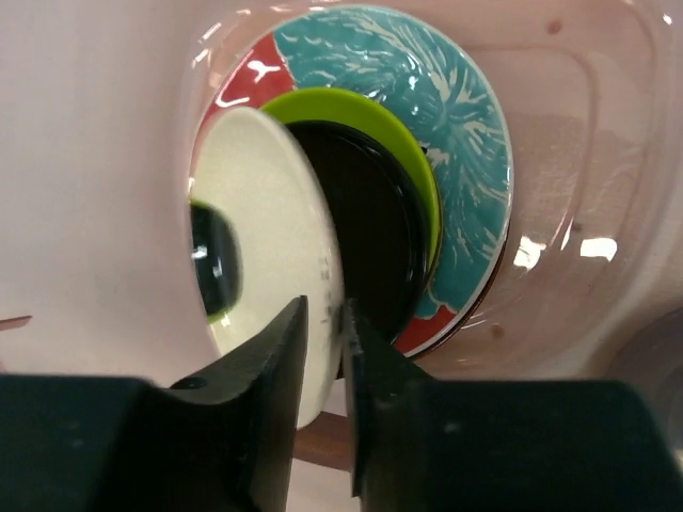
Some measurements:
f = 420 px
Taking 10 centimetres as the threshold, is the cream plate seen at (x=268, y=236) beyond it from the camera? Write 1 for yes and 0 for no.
1

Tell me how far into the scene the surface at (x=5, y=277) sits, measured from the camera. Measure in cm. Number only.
50.5

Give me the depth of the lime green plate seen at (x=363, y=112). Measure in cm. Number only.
22.4

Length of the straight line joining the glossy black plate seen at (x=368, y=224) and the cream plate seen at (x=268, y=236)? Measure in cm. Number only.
5.5

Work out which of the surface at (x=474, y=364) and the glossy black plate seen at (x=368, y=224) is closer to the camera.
glossy black plate seen at (x=368, y=224)

